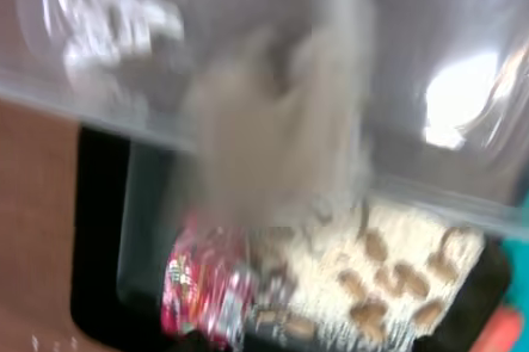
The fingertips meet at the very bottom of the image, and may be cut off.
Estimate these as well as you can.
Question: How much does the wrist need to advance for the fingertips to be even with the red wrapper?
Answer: About 16.5 cm

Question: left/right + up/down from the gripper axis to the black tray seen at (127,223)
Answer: 14.4 cm to the left, then 6.7 cm down

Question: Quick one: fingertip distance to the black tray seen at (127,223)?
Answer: About 25.0 cm

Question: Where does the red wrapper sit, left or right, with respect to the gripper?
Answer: Left

